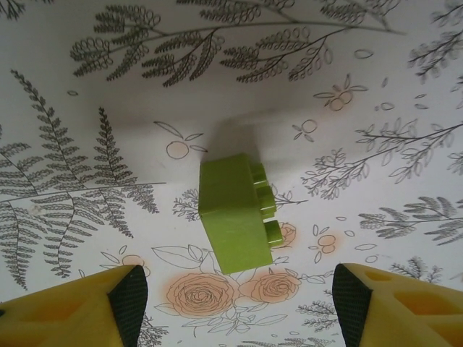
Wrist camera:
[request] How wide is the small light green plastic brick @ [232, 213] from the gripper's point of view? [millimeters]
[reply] 24 mm
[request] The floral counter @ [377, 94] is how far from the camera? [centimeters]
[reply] 10.5 cm
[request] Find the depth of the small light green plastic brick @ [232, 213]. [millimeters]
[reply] 89 mm
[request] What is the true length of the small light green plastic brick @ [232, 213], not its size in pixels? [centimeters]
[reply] 4.3 cm
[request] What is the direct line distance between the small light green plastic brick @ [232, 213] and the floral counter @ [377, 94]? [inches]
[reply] 2.8 in
